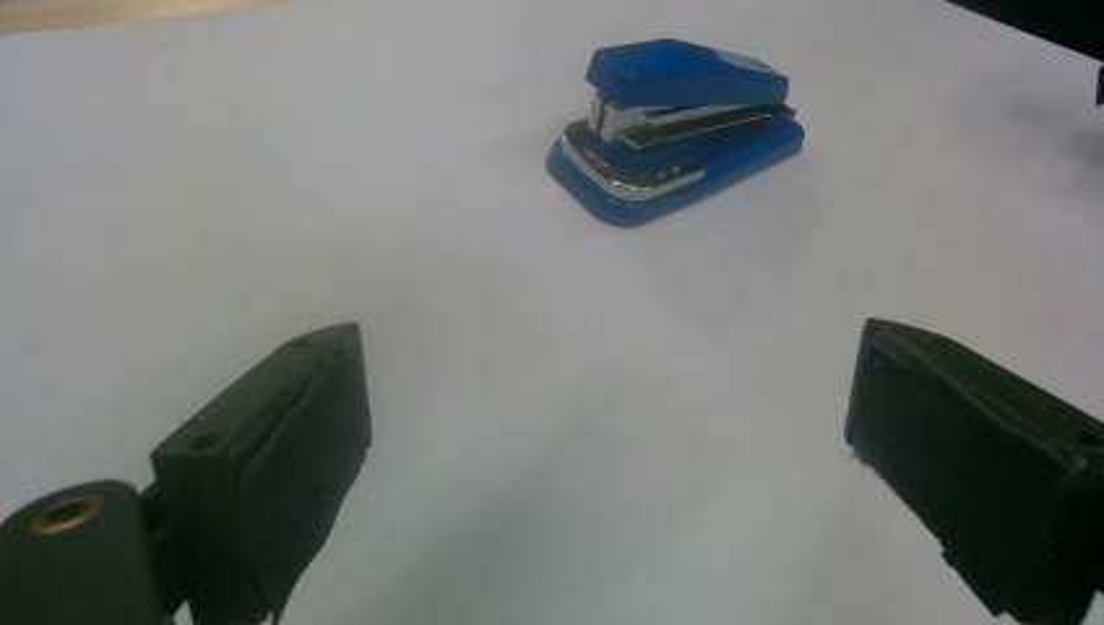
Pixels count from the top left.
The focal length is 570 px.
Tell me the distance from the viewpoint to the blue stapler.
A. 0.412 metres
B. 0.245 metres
B
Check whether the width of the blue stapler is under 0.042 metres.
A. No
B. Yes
A
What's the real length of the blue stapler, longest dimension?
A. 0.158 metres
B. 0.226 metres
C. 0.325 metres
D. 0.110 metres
D
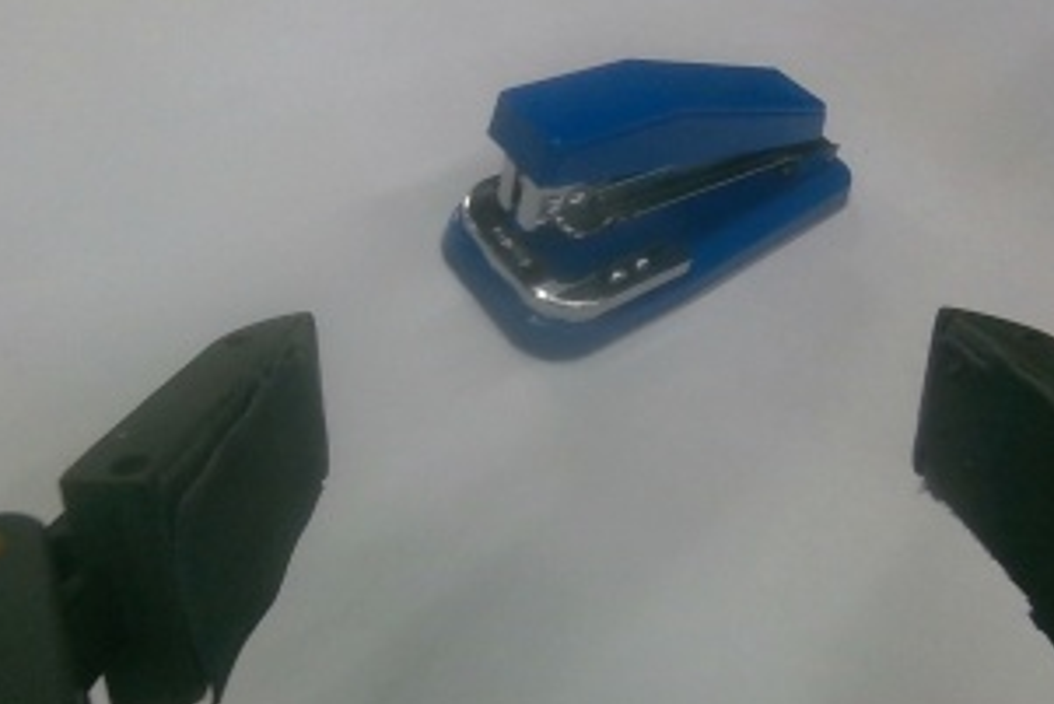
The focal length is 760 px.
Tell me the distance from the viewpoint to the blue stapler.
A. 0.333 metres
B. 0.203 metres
B
